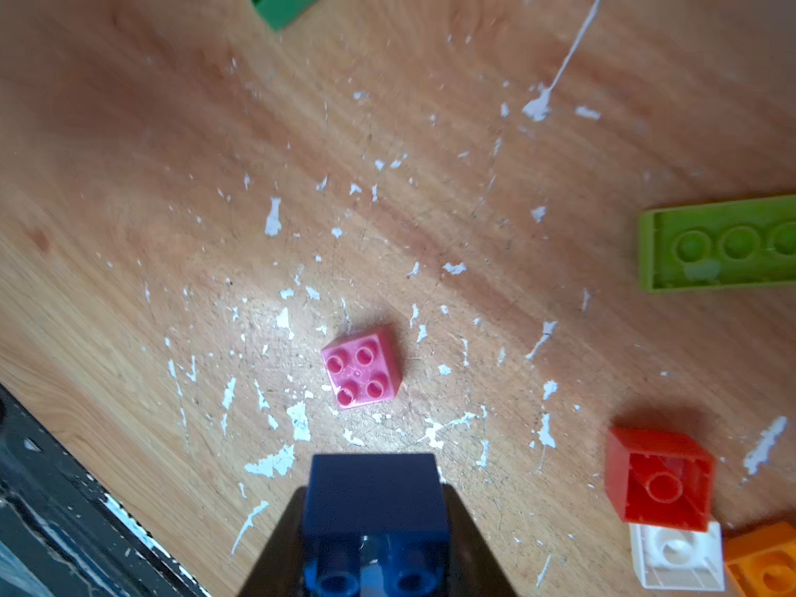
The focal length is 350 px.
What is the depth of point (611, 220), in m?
0.157
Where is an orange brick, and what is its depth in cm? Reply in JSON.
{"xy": [787, 589], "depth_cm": 15.1}
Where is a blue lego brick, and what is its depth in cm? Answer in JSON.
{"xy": [377, 515], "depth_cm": 7.4}
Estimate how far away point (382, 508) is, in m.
0.076
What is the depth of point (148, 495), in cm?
24.7
